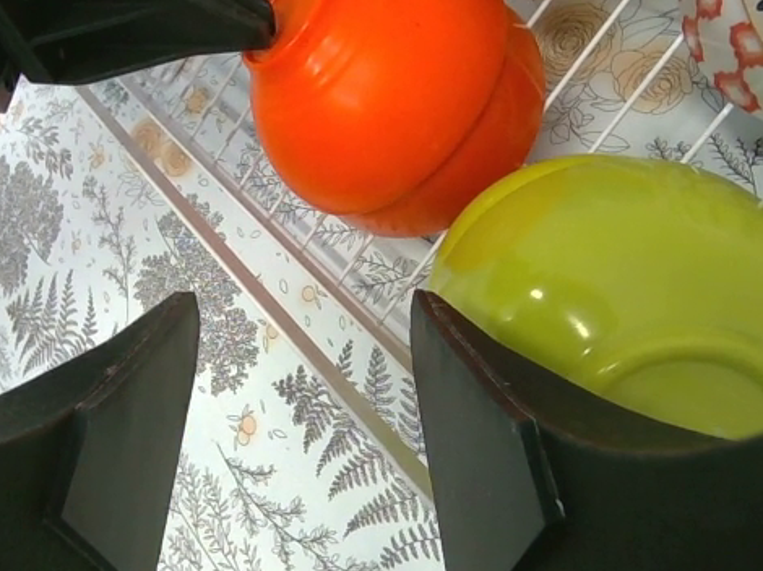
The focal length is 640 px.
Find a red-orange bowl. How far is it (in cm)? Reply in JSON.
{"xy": [388, 90], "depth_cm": 21.0}
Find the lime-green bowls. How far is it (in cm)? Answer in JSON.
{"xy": [633, 299], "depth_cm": 13.9}
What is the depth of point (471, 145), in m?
0.22
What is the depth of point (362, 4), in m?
0.21
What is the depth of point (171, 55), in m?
0.23
